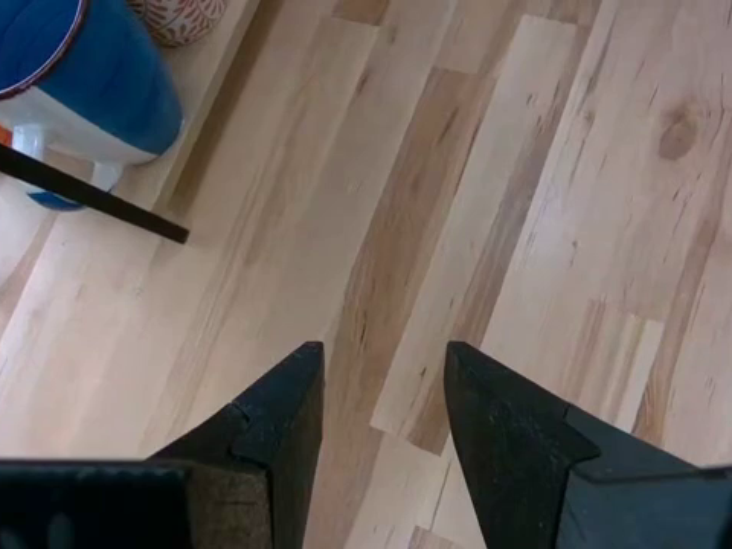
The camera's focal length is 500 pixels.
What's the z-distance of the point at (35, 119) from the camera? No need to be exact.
I'd estimate 8 in.
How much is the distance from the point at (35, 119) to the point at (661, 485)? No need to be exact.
Around 10 in.
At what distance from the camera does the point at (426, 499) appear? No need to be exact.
Approximately 11 in.
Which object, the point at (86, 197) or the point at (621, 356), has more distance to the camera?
The point at (621, 356) is deeper.
